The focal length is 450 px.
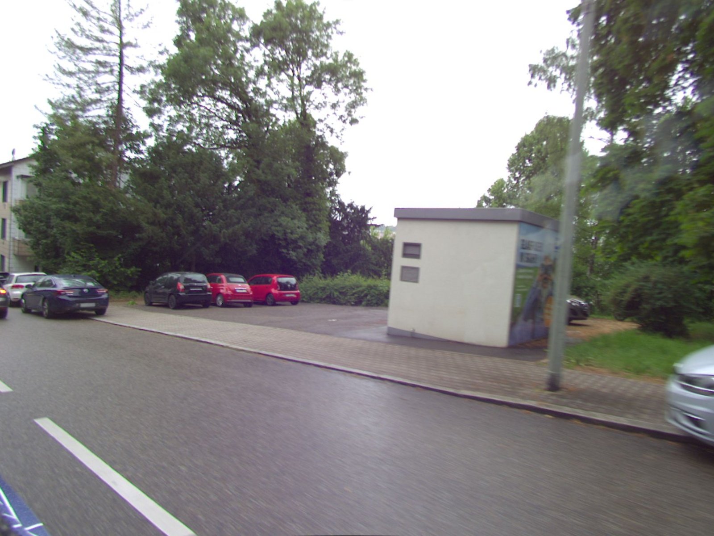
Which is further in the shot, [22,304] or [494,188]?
[494,188]

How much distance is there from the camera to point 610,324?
15.7 meters

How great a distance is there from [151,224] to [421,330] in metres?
16.6

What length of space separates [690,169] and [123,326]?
54.6 feet

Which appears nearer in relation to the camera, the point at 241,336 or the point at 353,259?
the point at 241,336

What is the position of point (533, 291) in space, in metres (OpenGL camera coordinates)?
(3.76, -0.47, -9.58)

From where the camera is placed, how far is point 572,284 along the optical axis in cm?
583

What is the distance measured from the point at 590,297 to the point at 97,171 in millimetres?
31496

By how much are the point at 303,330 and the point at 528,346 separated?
5528mm

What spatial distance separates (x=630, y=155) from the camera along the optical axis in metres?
13.4

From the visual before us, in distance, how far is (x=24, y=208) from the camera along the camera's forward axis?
84.1ft

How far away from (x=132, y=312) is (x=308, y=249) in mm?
14670

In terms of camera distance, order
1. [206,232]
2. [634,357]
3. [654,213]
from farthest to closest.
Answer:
[206,232] > [654,213] > [634,357]

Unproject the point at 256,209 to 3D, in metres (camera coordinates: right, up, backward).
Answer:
(-5.72, 3.22, -25.27)

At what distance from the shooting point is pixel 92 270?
2164 cm

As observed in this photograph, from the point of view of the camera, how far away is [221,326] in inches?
509

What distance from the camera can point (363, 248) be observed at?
37.8 meters

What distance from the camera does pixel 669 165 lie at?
12.5 meters

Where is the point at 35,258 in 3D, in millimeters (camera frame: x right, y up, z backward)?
(-21140, 600, -28905)

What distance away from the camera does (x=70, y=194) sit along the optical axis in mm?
26237

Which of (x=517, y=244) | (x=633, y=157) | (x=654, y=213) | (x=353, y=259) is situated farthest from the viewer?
(x=353, y=259)

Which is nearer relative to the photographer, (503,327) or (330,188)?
(503,327)

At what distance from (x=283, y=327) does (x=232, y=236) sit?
1131 centimetres
